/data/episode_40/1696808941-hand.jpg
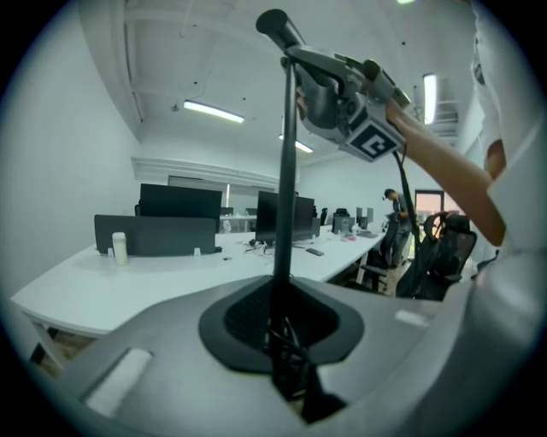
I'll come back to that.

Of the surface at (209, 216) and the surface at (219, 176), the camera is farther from the surface at (219, 176).
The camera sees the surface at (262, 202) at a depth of 3.0 ft.
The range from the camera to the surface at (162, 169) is 8.9 ft.
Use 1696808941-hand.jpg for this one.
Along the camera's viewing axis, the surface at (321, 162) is 14.8 ft out.
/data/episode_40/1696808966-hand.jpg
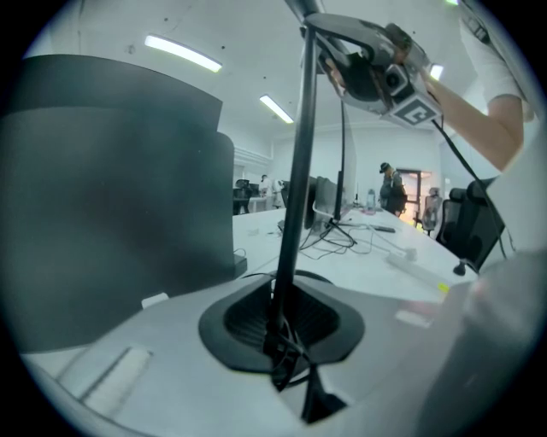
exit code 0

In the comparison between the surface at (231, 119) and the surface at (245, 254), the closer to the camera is the surface at (245, 254).
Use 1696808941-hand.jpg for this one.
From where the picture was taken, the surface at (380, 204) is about 9.6 ft away.
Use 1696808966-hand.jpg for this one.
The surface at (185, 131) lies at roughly 0.4 ft from the camera.
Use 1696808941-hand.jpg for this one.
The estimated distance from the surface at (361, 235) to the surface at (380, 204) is 6.7 ft.
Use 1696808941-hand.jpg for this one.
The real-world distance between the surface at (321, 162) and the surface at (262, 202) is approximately 14.7 ft.
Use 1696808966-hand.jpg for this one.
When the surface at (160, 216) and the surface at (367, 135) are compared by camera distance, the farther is the surface at (367, 135).
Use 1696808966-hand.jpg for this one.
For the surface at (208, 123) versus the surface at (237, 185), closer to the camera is the surface at (208, 123).
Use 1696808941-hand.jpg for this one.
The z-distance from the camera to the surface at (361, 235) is 5.7 ft.
